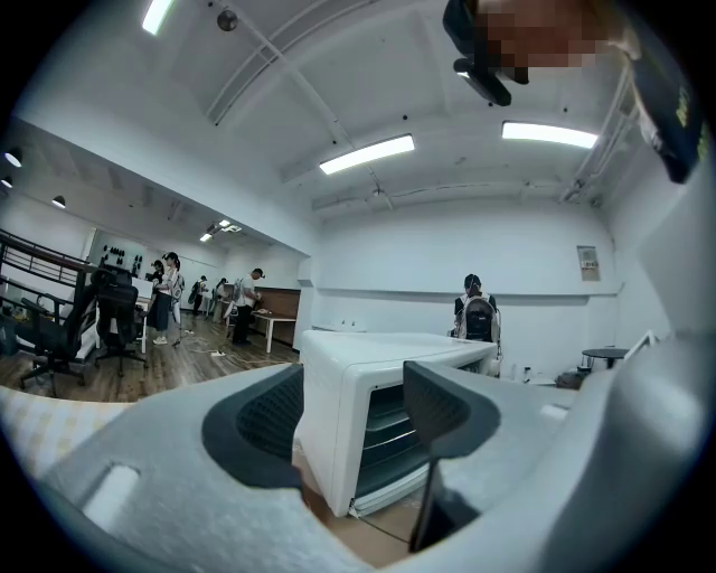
How far apart are point 326,188 and point 265,304 in real space, point to point (m)? A rough figure will do.
3.5 m

Camera distance of point 326,188 (m)? A rough figure will do.
3.1 m

Need depth of point 265,304 from the camera. (in m) A rough figure will do.
4.5 m

How far away does point 327,167 sit from the point where this was shot (m)? A rough figure will do.
1.9 m

what depth is point 338,210 at
(in m) A rough figure will do.
3.5 m

